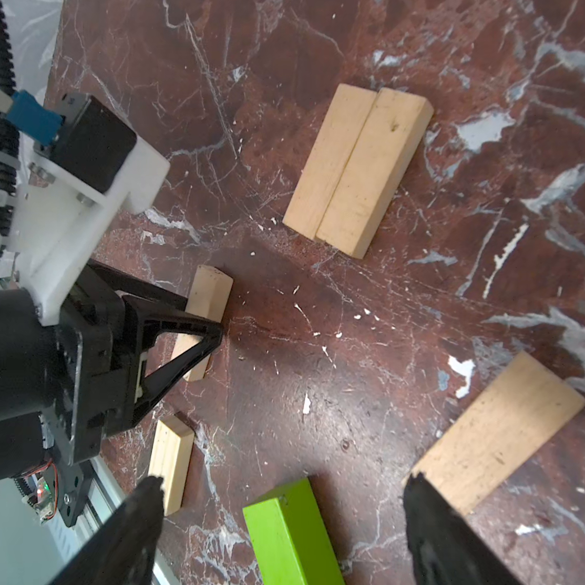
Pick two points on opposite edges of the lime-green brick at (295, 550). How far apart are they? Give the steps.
Physical size ≈ 4.0 cm
Opposite edges: (258, 563), (329, 539)
Size in pixels = √((329 - 258)² + (563 - 539)²) = 75 px
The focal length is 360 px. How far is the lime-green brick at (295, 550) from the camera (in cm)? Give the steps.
Distance = focal length × physical size / size in pixels = 360 × 4.0 / 75 = 19.2 cm
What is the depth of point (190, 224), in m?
0.282
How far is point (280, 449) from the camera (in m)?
0.220
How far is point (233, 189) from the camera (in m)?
0.255
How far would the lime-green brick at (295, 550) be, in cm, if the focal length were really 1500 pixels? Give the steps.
Distance = focal length × physical size / size in pixels = 1500 × 4.0 / 75 = 80.0 cm
